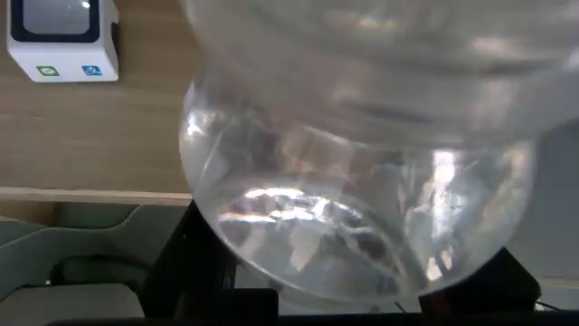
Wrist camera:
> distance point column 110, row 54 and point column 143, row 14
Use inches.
approximately 4.9 inches
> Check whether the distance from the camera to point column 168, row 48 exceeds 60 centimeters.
no
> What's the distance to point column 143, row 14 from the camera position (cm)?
approximately 42.8 centimeters
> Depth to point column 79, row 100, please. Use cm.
approximately 36.6 centimeters
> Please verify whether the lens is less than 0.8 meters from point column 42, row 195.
yes
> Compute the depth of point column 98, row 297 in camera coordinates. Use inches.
approximately 27.6 inches
